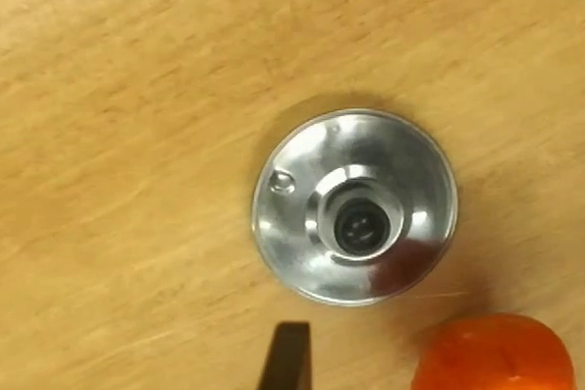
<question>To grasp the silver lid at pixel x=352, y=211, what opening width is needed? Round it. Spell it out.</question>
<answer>four inches</answer>
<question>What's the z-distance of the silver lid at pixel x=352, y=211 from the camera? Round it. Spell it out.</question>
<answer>twelve inches</answer>
